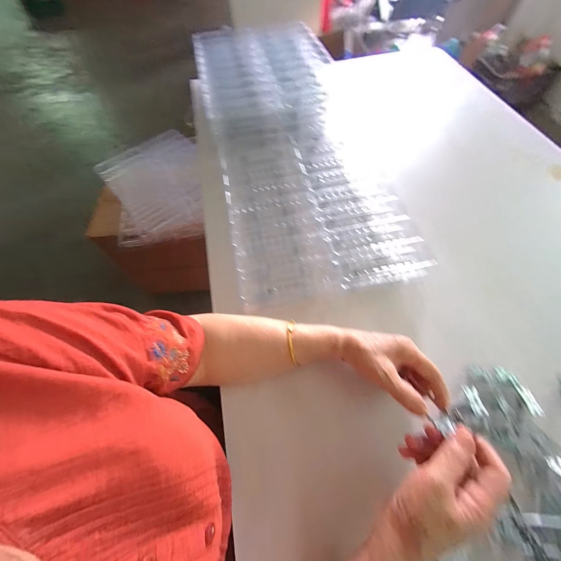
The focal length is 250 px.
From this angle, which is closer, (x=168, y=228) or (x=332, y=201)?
(x=332, y=201)

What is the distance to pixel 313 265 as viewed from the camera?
45.2 cm

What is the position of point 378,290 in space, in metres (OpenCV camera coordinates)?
(0.170, 0.017, 0.431)

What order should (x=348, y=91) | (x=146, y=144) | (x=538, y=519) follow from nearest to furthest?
(x=538, y=519) → (x=348, y=91) → (x=146, y=144)

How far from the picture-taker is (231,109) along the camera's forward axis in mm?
597

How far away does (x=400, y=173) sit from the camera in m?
0.801

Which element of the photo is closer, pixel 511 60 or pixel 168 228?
pixel 168 228

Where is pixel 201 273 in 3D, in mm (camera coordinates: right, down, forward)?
(-351, -30, 1102)

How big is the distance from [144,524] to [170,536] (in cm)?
2.8

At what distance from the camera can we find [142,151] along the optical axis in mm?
958

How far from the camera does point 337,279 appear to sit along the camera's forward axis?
0.436 metres

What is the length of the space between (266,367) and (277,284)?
0.511 ft

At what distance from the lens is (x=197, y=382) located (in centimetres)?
36.3

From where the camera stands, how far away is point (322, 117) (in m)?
0.627

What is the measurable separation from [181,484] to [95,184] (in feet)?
6.367

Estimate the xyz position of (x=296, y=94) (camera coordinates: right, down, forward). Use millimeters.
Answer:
(39, -440, 586)

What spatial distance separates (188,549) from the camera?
21.3cm

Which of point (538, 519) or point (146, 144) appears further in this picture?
point (146, 144)

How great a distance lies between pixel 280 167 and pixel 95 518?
0.582m

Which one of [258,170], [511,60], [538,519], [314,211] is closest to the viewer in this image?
[538,519]

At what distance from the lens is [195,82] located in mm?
802

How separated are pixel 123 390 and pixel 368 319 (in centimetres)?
38.4

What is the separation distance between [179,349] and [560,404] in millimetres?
539
